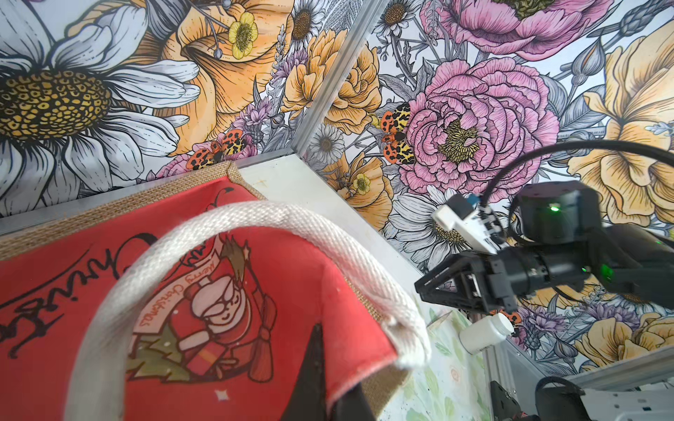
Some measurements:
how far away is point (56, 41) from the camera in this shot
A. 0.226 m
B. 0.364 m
A

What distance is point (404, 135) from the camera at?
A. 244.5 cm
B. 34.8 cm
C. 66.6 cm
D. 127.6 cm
C

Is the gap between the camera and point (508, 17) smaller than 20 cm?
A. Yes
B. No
B

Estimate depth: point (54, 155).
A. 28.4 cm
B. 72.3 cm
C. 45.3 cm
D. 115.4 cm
A

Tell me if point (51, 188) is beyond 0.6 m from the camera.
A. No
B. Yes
A

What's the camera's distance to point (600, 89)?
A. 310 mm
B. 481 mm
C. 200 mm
B

